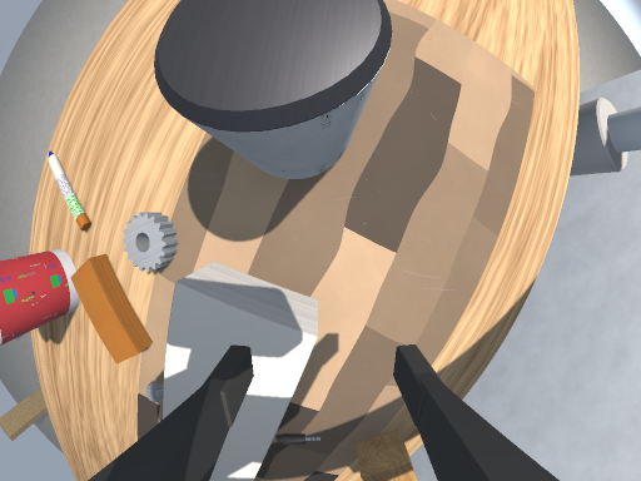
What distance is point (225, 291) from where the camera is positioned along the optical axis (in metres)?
0.130

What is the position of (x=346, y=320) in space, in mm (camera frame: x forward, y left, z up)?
(175, -18, -56)

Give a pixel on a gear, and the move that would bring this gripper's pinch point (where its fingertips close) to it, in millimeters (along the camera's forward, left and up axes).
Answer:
[158,238], offset (56, 110, 51)

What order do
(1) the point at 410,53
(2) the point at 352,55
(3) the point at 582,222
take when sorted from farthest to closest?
(3) the point at 582,222
(1) the point at 410,53
(2) the point at 352,55

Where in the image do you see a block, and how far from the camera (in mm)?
(384, 459), 159 mm

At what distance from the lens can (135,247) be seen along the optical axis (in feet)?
0.495

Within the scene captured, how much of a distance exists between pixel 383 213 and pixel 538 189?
0.151 meters

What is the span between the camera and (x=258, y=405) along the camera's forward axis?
0.402ft

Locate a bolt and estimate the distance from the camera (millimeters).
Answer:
(154, 392), 169 millimeters

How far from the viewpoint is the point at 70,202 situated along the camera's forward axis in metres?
0.154

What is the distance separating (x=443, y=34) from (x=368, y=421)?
0.339 metres

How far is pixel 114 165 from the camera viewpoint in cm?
16.3

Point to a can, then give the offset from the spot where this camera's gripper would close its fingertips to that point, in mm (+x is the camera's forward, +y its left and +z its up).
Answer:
(274, 75), offset (-42, 12, 89)

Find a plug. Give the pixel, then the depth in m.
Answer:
[294, 439], 0.180 m

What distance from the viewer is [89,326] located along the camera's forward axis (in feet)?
0.589

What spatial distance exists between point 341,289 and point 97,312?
204mm

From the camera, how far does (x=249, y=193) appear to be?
6.49 inches

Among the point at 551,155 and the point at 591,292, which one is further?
the point at 591,292

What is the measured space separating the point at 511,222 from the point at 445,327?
0.330 ft

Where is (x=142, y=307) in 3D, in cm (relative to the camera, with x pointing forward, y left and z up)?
(17.6, 15.0, -5.6)

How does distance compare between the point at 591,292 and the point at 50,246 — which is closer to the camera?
the point at 50,246

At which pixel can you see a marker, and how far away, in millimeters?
(68,193), 154 millimeters

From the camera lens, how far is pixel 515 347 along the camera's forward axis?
0.419 meters
